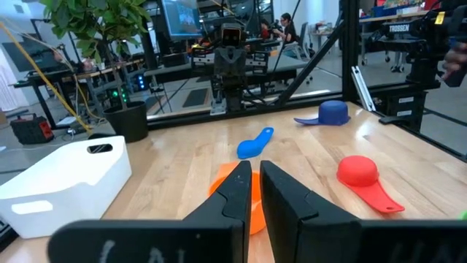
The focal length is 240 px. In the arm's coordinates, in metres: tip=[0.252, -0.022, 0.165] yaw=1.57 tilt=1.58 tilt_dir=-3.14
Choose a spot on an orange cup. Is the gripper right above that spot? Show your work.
Orange cup: pixel (257, 220)
Going straight down, the gripper lands: below the picture
Gap right in the picture ≈ -0.007 m
Gap up in the picture ≈ 0.163 m
Picture right, in the arm's axes = (cos(yaw), sin(yaw)) = (cos(1.57), sin(1.57)) = (0.001, 1.000)
Picture up, in the arm's axes = (-sin(yaw), cos(yaw)) = (-1.000, 0.001)
Move = gap right × picture right + gap up × picture up = -0.007 × (0.001, 1.000) + 0.163 × (-1.000, 0.001) = (-0.163, -0.007) m
New position = tip + move = (0.252, -0.022) + (-0.163, -0.007) = (0.089, -0.029) m
Distance to move = √((-0.163)² + (-0.007)²) = 0.163 m
Lined up (within 0.02 m)? 0.163 ≥ 0.02, so no
